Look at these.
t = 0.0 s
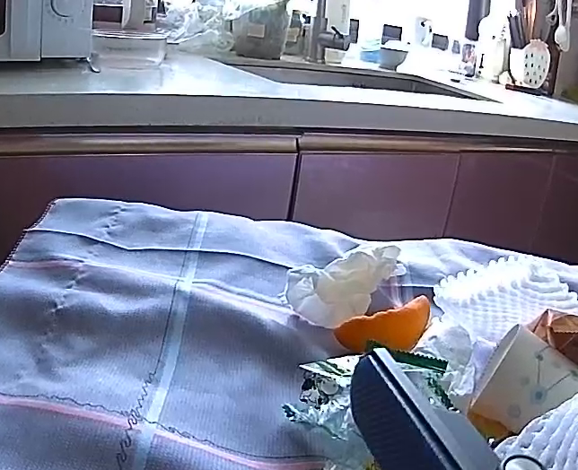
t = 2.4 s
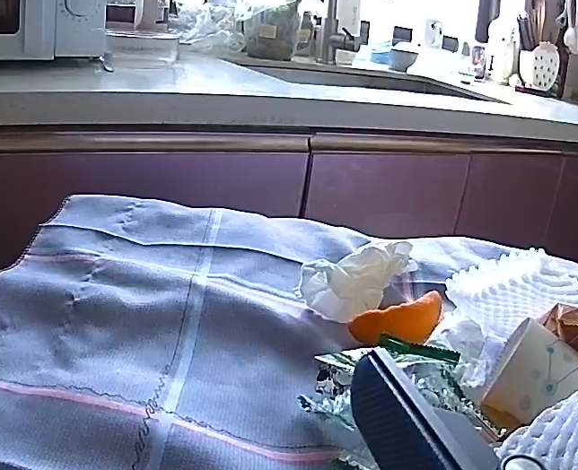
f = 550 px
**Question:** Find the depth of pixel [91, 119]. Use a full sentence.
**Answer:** The estimated depth of pixel [91, 119] from the camera is 23.9 inches.

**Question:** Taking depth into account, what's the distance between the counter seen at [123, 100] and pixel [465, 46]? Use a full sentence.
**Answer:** Going straight from the counter seen at [123, 100] to pixel [465, 46] covers 56.6 inches.

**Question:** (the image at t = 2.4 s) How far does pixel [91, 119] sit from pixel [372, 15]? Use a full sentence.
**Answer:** The actual distance between pixel [372, 15] and pixel [91, 119] is close to 39.0 inches.

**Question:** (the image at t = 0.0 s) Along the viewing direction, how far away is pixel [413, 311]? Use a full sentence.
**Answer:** From the lens, pixel [413, 311] is about 13.4 inches away.

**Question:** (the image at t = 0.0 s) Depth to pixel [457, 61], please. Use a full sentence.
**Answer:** The range from the camera to pixel [457, 61] is 64.6 inches.

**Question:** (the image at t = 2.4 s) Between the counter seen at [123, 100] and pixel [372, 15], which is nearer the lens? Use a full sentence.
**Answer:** Comparing pixel [372, 15] and the counter seen at [123, 100], the smaller distance from the camera belongs to the counter seen at [123, 100].

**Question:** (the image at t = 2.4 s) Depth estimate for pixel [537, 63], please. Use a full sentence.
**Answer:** The camera's distance to pixel [537, 63] comes out to 65.9 inches.

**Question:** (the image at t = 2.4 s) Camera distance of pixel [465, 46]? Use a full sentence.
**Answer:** Relative to the camera, pixel [465, 46] sits at a depth of 67.7 inches.

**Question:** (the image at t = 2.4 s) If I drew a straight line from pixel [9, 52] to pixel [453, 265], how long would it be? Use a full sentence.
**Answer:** The segment joining pixel [9, 52] and pixel [453, 265] has a length of 25.3 inches.

